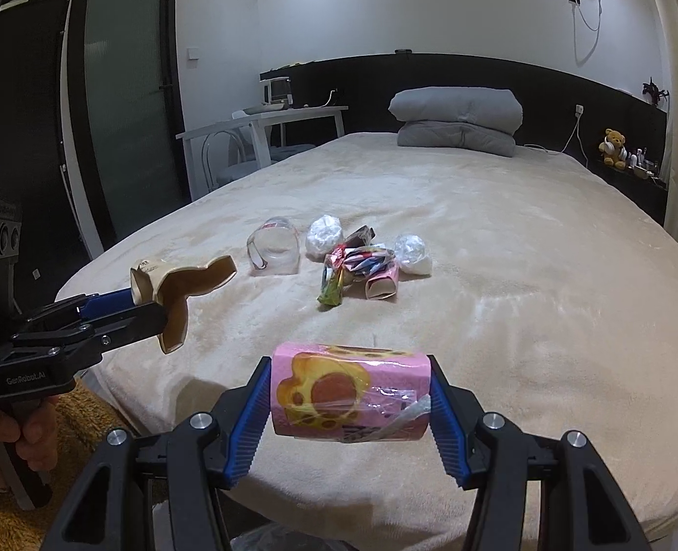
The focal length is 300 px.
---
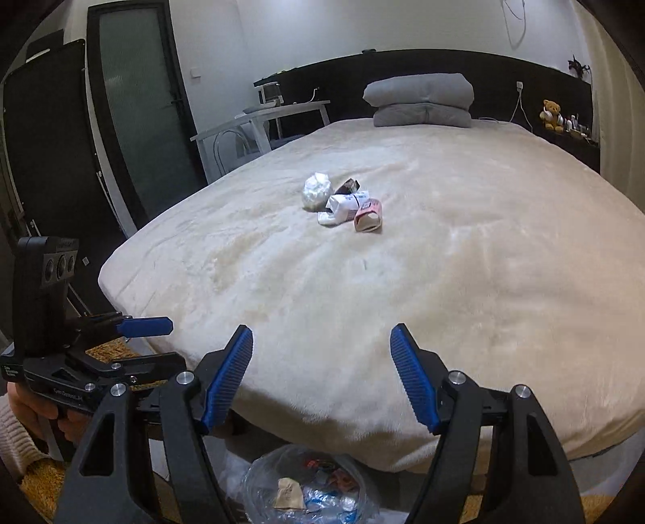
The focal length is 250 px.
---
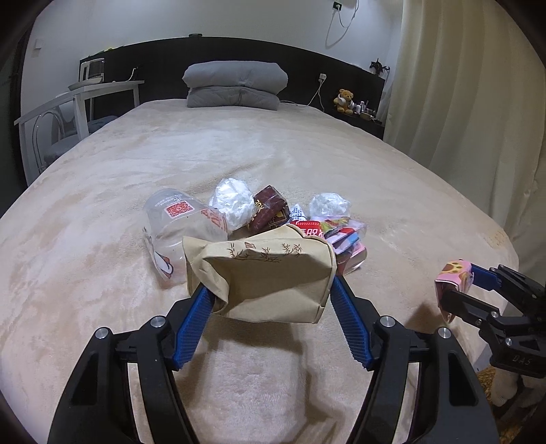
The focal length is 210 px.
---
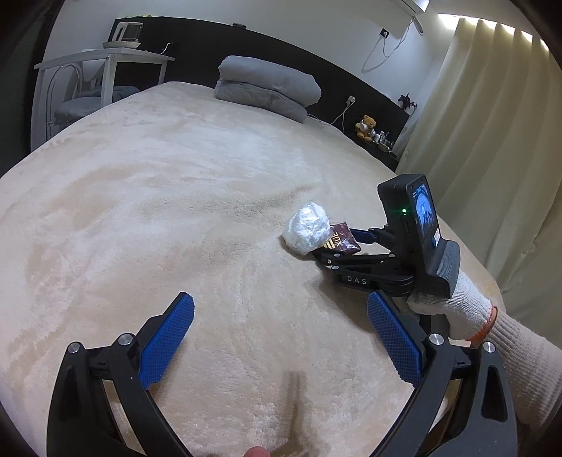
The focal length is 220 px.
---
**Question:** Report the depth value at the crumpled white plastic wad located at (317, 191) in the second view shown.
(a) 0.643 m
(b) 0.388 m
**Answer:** (b)

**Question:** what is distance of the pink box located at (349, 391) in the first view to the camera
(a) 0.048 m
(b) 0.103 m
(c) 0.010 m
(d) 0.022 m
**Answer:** (b)

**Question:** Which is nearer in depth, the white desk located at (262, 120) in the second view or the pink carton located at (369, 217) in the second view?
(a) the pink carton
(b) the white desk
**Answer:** (a)

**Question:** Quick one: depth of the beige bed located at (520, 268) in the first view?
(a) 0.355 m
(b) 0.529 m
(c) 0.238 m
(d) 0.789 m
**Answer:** (a)

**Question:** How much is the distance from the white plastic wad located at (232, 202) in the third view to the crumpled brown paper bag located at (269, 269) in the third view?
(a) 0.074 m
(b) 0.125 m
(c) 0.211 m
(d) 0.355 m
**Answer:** (b)

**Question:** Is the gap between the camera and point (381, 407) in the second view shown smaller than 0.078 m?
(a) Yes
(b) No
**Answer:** (b)

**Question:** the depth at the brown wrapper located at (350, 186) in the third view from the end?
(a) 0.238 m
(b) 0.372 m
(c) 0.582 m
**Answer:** (b)

